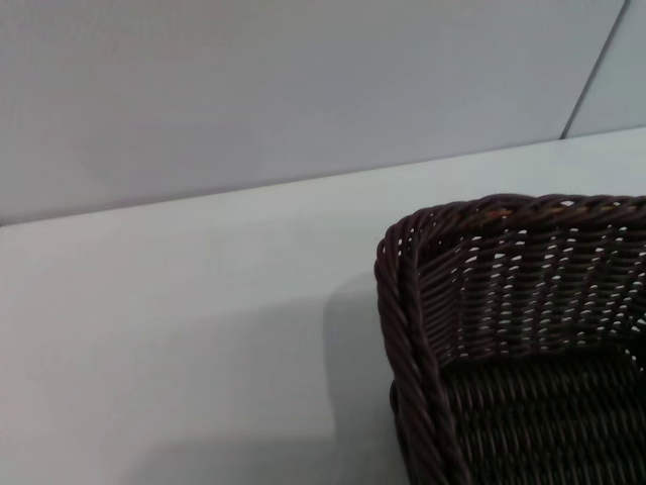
depth from camera for the point at (x=581, y=124)
(A) 510mm
(B) 831mm
(C) 313mm
Answer: A
Please estimate how far the point at (x=265, y=144) lies from the point at (x=594, y=34).
(A) 245mm
(B) 468mm
(C) 894mm
Answer: A
Checking: how far is the point at (x=181, y=362) from my camera right now?
(A) 403mm
(B) 826mm
Answer: A
please estimate depth for the point at (x=594, y=34)
(A) 199mm
(B) 295mm
(C) 438mm
(D) 651mm
Answer: C
How far is the point at (x=267, y=444) from where the picture was taken?
(A) 372mm
(B) 714mm
Answer: A
what depth is the point at (x=383, y=152) at
(A) 984mm
(B) 492mm
Answer: B
Any idea how far the point at (x=531, y=55) is from the point at (x=383, y=152)?
(A) 127mm
(B) 457mm
(C) 867mm
(D) 241mm
Answer: A
Based on this photo, what's the distance between the point at (x=267, y=444) and the point at (x=581, y=124)?
(A) 109mm
(B) 358mm
(C) 197mm
Answer: B
